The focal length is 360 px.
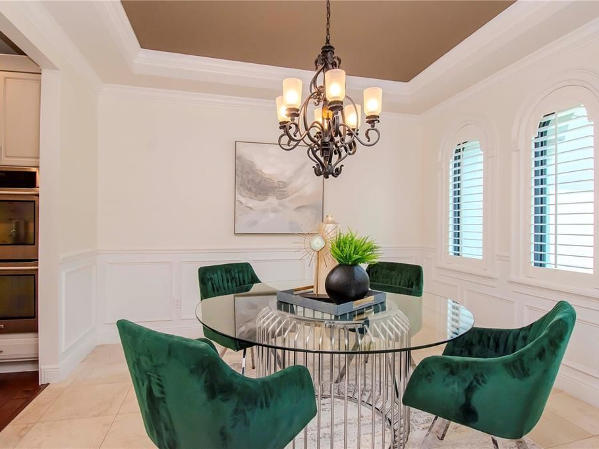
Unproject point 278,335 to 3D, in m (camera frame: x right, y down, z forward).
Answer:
(-0.10, 0.52, 1.66)

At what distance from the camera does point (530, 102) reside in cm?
302

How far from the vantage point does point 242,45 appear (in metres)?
3.12

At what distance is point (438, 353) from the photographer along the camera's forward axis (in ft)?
11.0

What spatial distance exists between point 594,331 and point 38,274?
411 cm

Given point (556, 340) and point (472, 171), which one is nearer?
point (556, 340)

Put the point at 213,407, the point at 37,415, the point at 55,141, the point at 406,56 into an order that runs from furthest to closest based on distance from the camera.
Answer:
1. the point at 406,56
2. the point at 55,141
3. the point at 37,415
4. the point at 213,407

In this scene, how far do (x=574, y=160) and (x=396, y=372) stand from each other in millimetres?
2067

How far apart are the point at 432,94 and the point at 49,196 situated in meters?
3.72

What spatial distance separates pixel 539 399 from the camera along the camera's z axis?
4.85 feet

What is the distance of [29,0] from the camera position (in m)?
2.19

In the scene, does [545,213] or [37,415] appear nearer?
[37,415]

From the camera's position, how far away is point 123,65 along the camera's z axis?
317cm

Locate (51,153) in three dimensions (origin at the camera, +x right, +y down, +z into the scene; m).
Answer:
(-1.90, -0.54, 2.74)

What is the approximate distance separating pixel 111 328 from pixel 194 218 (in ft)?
4.57

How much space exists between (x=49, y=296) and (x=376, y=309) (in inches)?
96.3

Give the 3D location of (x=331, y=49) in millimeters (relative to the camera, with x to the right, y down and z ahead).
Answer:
(200, -1109, 2273)

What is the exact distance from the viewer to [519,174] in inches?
123

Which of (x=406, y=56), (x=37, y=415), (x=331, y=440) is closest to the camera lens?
(x=331, y=440)

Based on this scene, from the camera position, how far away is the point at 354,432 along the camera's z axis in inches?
85.1

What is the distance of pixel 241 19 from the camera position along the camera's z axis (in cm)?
275

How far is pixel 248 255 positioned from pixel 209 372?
2.78 m

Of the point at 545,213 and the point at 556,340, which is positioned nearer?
the point at 556,340
